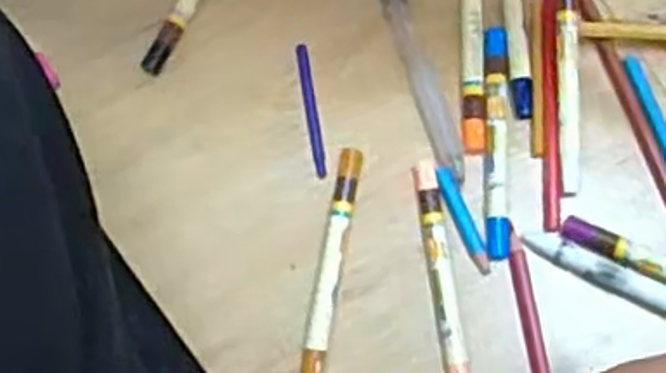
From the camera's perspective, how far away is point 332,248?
1.507ft

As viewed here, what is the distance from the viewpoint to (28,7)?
500 mm

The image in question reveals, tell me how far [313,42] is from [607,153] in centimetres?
14.9

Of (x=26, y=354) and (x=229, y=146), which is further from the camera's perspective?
(x=229, y=146)

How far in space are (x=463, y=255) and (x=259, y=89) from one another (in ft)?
0.408

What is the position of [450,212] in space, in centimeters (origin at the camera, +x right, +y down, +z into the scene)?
(5.3, 1.2, 46.0)

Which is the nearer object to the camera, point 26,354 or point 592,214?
point 26,354

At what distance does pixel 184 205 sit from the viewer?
1.562 feet

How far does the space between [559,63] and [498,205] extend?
72mm

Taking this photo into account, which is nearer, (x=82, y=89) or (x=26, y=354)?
(x=26, y=354)

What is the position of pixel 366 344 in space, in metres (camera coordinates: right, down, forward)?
(0.015, 0.069, 0.456)

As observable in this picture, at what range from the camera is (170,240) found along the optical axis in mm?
472

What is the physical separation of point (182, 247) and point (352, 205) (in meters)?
0.079

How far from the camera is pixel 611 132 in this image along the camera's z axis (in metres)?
0.468

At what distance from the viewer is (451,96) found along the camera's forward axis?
0.470 m

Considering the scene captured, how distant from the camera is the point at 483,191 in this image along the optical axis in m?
0.460

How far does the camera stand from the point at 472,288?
0.454 meters

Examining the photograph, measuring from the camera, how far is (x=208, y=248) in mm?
471

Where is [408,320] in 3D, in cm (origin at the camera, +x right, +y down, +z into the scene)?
(3.4, 5.9, 45.5)

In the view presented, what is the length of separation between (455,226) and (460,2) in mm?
108
